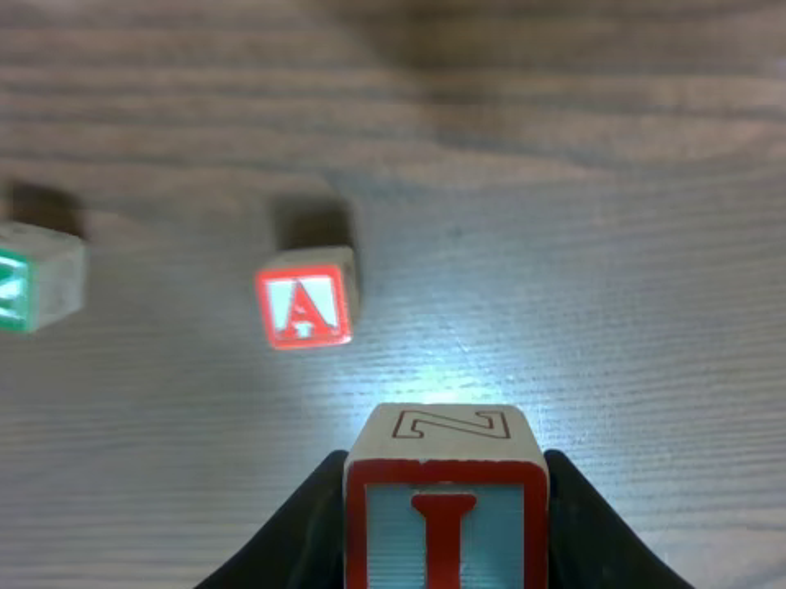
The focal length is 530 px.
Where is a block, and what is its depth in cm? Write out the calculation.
Pixel: (444, 465)
Edge pixels: (344, 496), (547, 496)
Apparent size = 547 - 344 = 203 px
Actual size ≈ 3.0 cm
Distance from the camera = focal length · actual size / apparent size = 530 · 3.0 / 203 = 7.8 cm
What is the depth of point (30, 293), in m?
0.184
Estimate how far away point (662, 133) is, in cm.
19.6
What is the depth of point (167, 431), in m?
0.234
